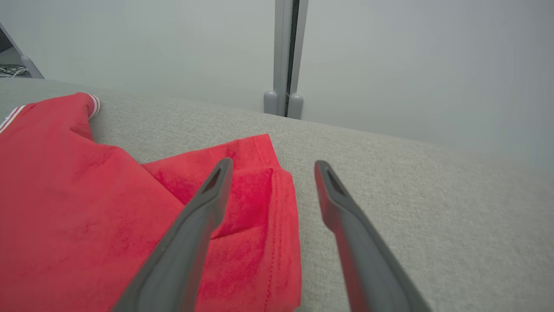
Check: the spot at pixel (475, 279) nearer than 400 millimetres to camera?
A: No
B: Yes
B
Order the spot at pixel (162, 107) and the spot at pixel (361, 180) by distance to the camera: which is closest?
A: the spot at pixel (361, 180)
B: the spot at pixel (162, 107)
A
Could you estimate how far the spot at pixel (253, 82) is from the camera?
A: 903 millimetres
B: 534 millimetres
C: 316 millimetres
B
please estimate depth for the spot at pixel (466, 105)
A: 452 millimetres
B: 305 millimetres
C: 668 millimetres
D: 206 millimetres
A
